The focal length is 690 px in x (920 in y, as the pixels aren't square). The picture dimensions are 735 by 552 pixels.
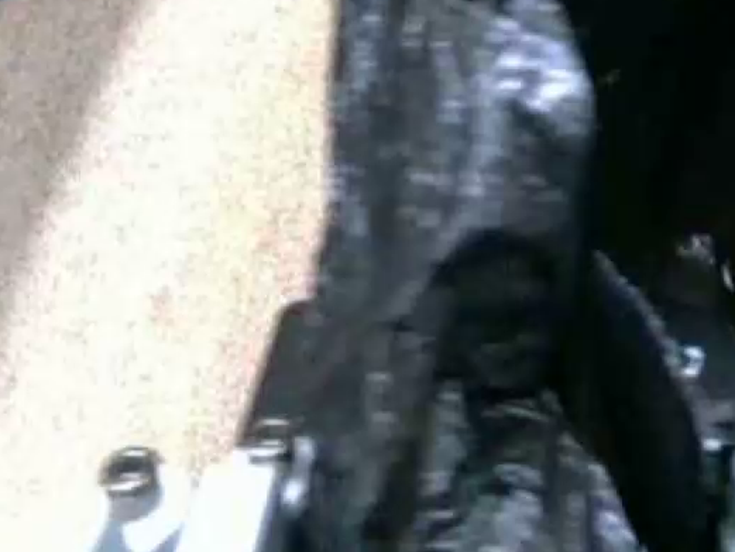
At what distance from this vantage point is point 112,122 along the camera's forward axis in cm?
47.3

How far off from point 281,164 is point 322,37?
0.076 meters

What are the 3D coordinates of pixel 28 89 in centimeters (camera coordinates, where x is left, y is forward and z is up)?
(22.8, 49.6, 9.4)

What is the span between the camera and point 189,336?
15.88 inches

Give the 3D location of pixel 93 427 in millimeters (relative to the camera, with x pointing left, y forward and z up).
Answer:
(149, 395, -63)

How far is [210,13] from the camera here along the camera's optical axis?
490mm

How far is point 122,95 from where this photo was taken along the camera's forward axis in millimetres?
479

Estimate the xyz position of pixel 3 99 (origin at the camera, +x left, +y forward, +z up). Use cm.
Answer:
(24.5, 49.6, 8.9)

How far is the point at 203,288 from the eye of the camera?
41.3 cm

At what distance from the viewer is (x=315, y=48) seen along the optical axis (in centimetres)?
46.2

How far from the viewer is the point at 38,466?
0.393m

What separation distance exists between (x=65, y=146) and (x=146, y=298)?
112mm

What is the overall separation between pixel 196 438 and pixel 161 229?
0.352 ft

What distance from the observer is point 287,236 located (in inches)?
16.35

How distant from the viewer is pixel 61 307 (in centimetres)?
42.7

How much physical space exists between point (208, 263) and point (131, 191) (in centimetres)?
7.0
